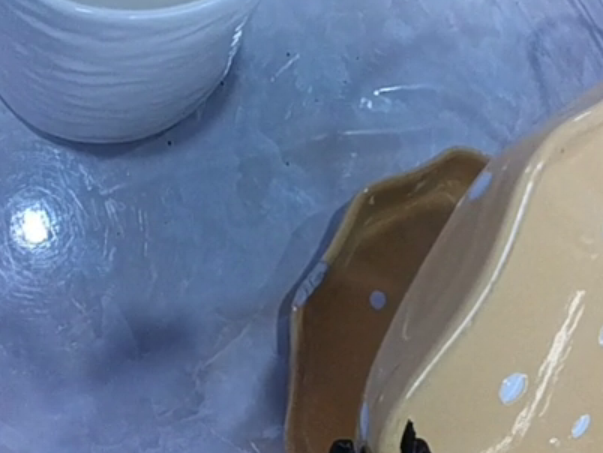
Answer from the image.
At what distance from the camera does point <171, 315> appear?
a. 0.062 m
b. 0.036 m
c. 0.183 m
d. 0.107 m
c
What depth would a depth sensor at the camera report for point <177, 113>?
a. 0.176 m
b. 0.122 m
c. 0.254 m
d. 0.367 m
a
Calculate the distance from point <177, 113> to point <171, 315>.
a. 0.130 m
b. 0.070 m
b
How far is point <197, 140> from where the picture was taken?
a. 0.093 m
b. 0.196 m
b
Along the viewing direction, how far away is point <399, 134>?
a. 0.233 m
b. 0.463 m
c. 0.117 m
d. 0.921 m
a
